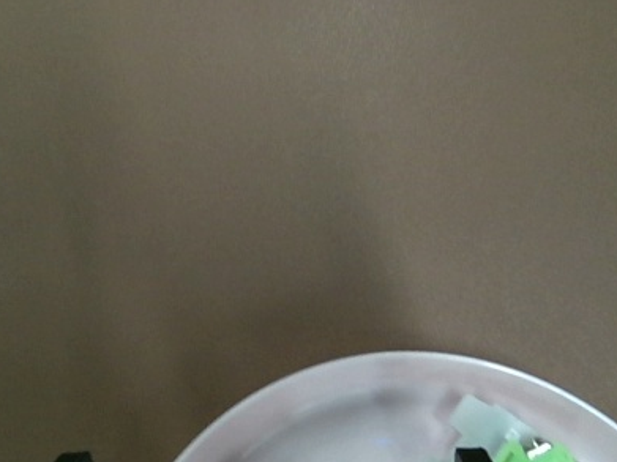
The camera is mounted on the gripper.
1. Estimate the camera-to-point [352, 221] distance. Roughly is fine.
Around 22 centimetres.
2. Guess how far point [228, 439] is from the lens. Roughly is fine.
Around 19 centimetres.
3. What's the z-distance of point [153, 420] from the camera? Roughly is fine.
Maybe 21 centimetres.
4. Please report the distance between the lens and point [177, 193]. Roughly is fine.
The camera is 23 centimetres from point [177, 193].
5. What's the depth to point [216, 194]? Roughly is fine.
23 centimetres from the camera.
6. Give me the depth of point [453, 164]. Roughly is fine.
Roughly 22 centimetres from the viewpoint.
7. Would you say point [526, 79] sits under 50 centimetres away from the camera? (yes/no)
yes
